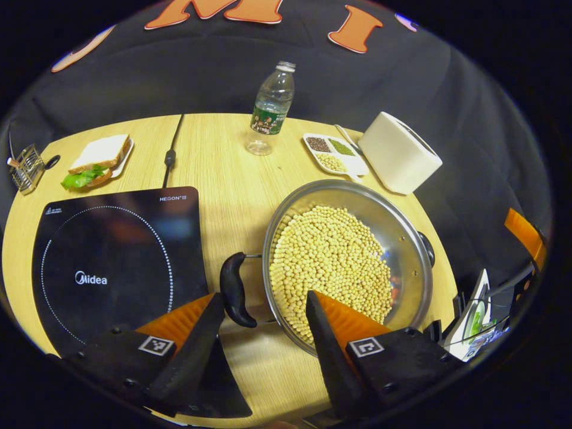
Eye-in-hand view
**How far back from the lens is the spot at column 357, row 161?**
Depth: 460 millimeters.

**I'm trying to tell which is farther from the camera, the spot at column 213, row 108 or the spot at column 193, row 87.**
The spot at column 213, row 108 is further away.

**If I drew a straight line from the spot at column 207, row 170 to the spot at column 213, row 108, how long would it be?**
About 305 millimeters.

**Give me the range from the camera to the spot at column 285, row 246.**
Estimated at 244 millimeters.

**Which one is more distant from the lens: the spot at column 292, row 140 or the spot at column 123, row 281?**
That's the spot at column 292, row 140.

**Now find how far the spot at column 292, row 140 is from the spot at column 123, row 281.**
My estimate is 472 millimeters.

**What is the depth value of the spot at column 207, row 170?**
It's roughly 309 millimeters from the lens.

